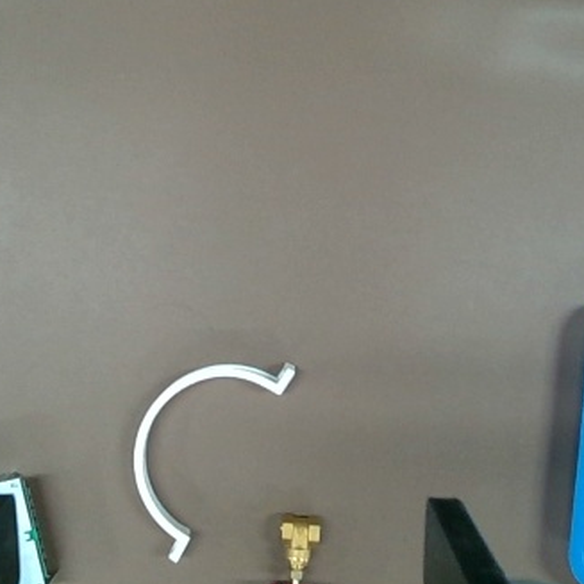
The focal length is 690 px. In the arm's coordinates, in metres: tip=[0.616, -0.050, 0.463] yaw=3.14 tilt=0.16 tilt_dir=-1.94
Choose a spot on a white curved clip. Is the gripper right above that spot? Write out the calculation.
White curved clip: at (220, 372)
Where the gripper would land: (226, 376)
Error right in the image ≈ -0.005 m
Error up in the image ≈ 0.004 m
Image right, in the arm's axes = (cos(yaw), sin(yaw)) = (cos(3.14), sin(3.14)) = (-1.000, 0.002)
Image up, in the arm's axes = (-sin(yaw), cos(yaw)) = (-0.002, -1.000)
Move = error right · image right + error up · image up = -0.005 · (-1.000, 0.002) + 0.004 · (-0.002, -1.000) = (0.005, -0.004) m
Target = tip + move = (0.616, -0.050) + (0.005, -0.004) = (0.621, -0.054) m
Distance to move = √(0.005² + (-0.004)²) = 0.006 m
Lined up (within 0.02 m)? 0.006 < 0.02, so yes
